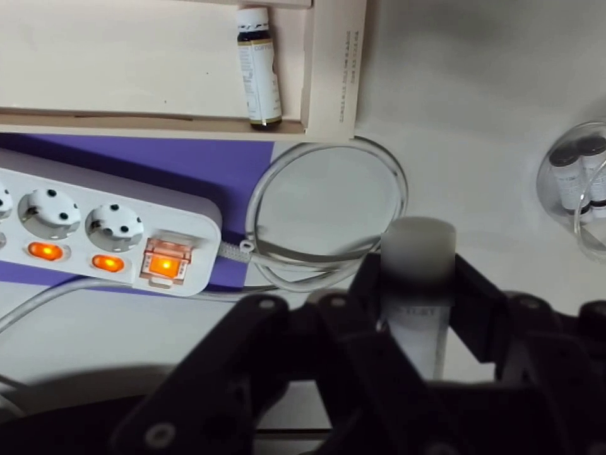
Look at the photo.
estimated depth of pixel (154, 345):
44 centimeters
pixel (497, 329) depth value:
13 centimeters
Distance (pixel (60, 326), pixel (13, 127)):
18 centimeters
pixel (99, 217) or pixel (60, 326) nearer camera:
pixel (99, 217)
